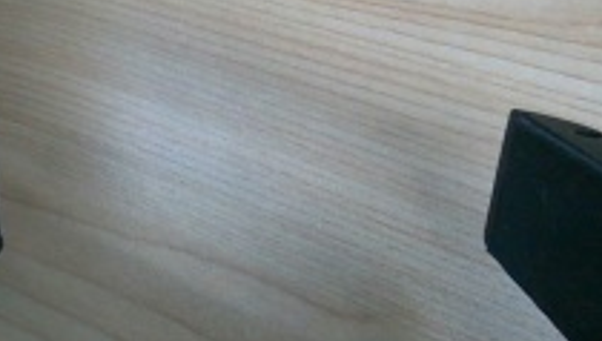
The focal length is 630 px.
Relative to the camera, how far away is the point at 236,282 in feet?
0.43

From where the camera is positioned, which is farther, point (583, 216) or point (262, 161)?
point (262, 161)

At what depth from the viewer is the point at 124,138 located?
145 millimetres

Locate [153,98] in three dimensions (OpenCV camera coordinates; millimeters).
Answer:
(-36, -18, 149)

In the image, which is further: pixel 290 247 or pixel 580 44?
pixel 580 44

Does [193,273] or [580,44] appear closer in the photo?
[193,273]

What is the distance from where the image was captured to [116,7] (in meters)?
0.16

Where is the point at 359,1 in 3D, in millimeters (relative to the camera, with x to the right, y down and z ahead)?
(15, -44, 163)

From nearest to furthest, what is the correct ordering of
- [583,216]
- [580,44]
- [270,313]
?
[583,216], [270,313], [580,44]

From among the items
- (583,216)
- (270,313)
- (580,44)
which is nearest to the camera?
(583,216)

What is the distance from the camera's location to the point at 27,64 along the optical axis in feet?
0.50

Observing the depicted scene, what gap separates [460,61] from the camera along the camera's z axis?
156mm

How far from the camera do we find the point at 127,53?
15.5cm

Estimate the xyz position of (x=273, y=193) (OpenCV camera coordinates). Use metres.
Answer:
(-0.006, 0.005, 0.140)

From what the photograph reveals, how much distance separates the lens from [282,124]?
0.483ft

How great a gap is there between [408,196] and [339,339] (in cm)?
3.4

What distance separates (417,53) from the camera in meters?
0.16

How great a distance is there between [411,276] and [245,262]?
0.110 ft

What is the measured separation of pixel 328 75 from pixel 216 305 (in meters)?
0.06

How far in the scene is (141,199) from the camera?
0.454 feet

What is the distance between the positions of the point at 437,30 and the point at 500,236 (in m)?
0.07

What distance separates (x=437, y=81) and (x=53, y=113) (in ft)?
0.30
